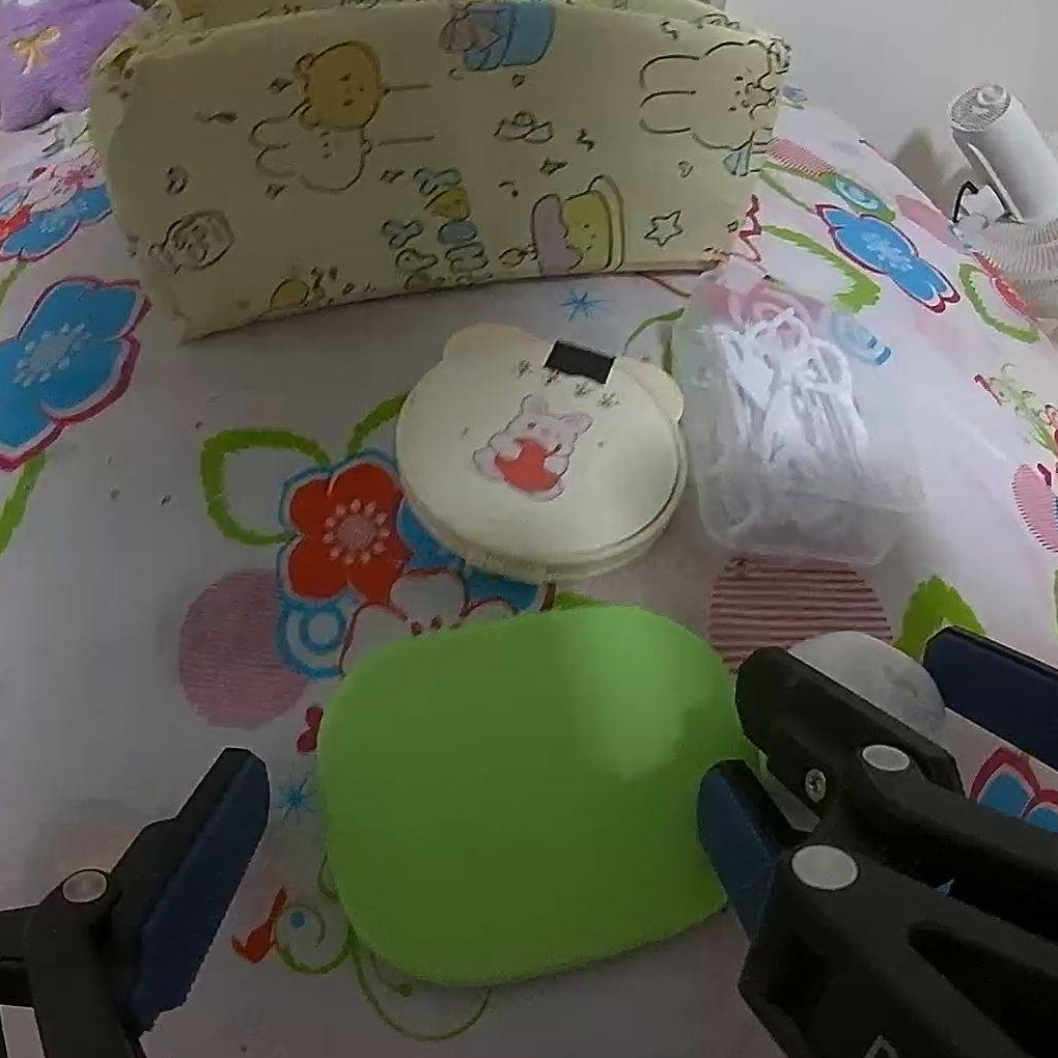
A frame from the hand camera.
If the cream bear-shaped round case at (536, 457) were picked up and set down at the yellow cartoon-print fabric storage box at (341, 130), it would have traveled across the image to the left.
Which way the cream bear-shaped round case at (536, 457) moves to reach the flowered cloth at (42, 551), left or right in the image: left.
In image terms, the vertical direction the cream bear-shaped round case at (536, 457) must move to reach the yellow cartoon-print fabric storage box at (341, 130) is up.
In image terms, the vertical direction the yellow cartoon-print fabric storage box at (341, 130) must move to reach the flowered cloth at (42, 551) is down.
